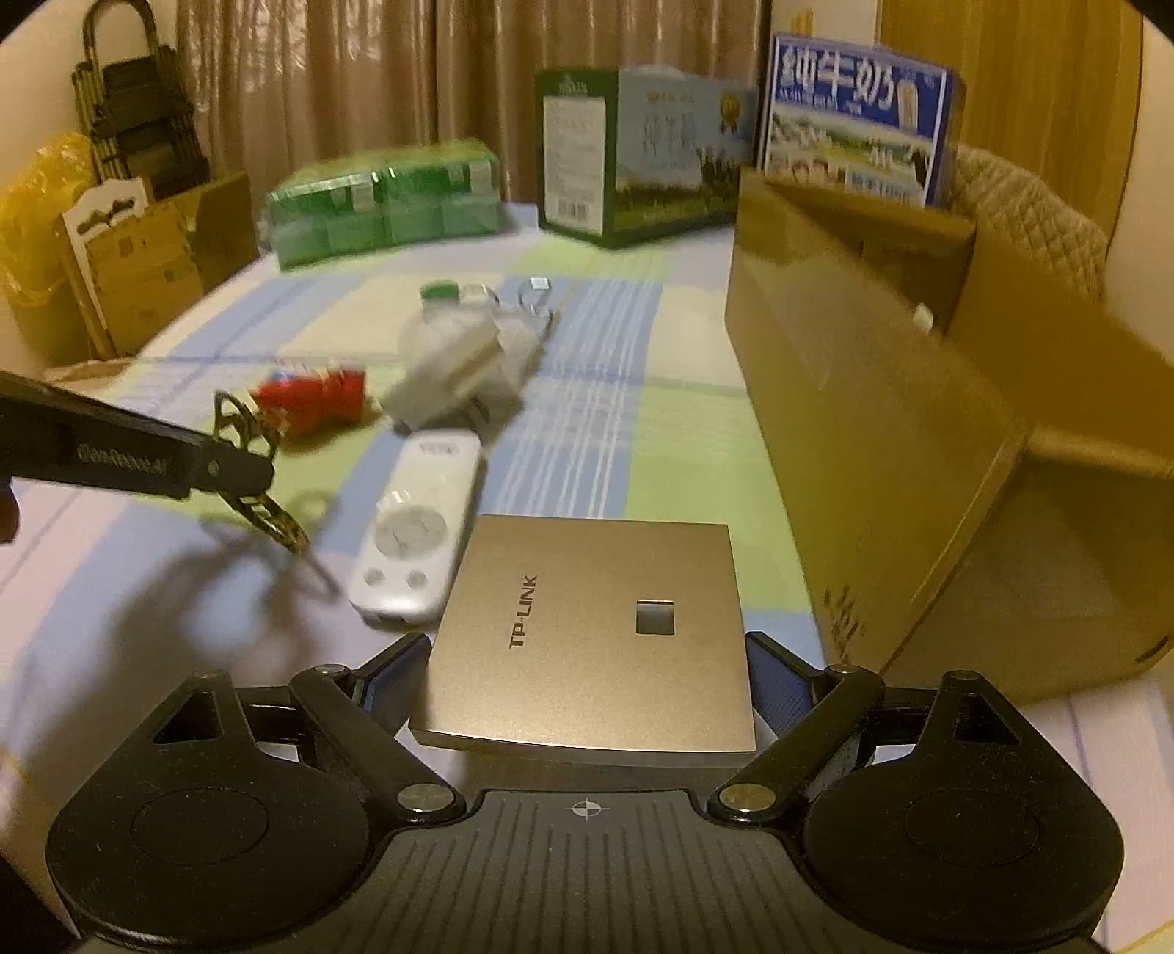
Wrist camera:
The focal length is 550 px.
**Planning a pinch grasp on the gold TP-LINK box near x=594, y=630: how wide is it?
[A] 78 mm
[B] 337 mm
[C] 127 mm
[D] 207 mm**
[A] 78 mm

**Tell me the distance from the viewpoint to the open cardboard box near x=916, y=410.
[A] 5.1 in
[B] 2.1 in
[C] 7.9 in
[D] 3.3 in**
[A] 5.1 in

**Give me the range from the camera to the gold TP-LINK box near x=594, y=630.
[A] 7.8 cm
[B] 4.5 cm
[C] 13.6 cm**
[C] 13.6 cm

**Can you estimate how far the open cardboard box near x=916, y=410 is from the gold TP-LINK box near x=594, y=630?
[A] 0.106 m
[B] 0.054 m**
[A] 0.106 m

